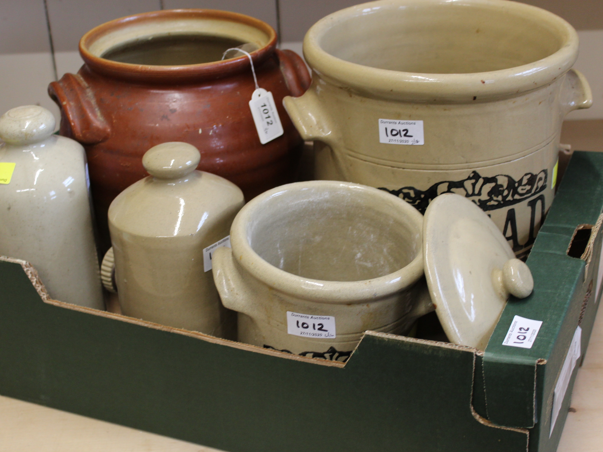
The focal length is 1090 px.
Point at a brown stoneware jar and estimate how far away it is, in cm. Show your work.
Location: (179, 98)
Opposite edges: (55, 101), (305, 90)
Size in pixels = √((305 - 55)² + (101 - 90)²) = 250 px
Physical size ≈ 28.8 cm
Distance from the camera = focal length × physical size / size in pixels = 1090 × 28.8 / 250 = 125.6 cm
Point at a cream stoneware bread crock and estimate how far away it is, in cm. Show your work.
Location: (444, 101)
Opposite edges: (314, 77), (589, 106)
Size in pixels = √((589 - 314)² + (106 - 77)²) = 277 px
Physical size ≈ 29.2 cm
Distance from the camera = focal length × physical size / size in pixels = 1090 × 29.2 / 277 = 114.9 cm
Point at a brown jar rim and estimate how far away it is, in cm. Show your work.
Location: (176, 70)
Opposite edges: (80, 53), (275, 43)
Size in pixels = √((275 - 80)² + (53 - 43)²) = 195 px
Physical size ≈ 22.1 cm
Distance from the camera = focal length × physical size / size in pixels = 1090 × 22.1 / 195 = 123.5 cm
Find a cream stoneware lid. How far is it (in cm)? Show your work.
Location: (469, 270)
Opposite edges: (450, 193), (485, 346)
Size in pixels = √((485 - 450)² + (346 - 193)²) = 157 px
Physical size ≈ 14.9 cm
Distance from the camera = focal length × physical size / size in pixels = 1090 × 14.9 / 157 = 103.4 cm
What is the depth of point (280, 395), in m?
1.060
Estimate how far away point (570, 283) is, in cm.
105.2
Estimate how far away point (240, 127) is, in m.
1.246
